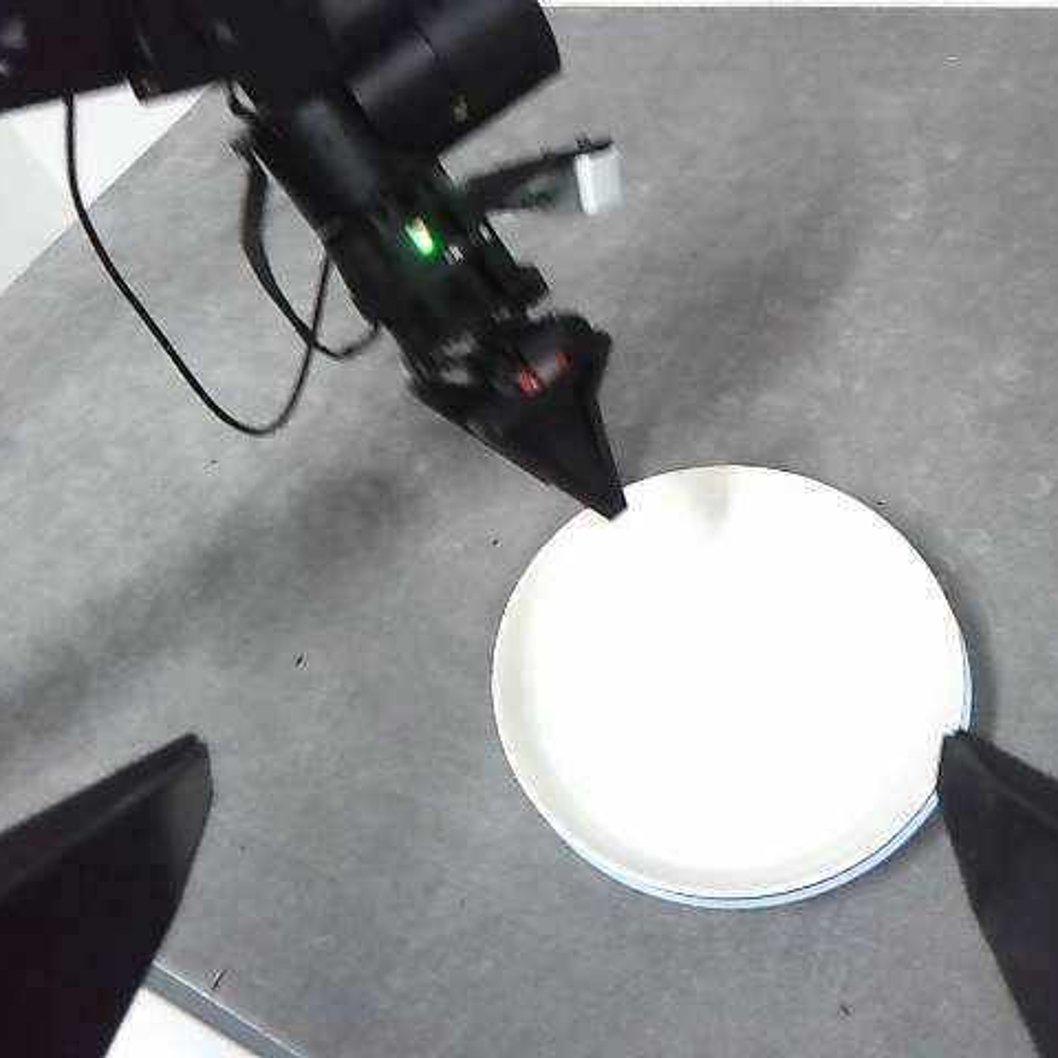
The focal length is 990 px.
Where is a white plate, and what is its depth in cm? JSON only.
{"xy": [728, 662], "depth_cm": 46.0}
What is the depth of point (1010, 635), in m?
0.442
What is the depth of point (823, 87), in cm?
71.2
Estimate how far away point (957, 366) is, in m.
0.535
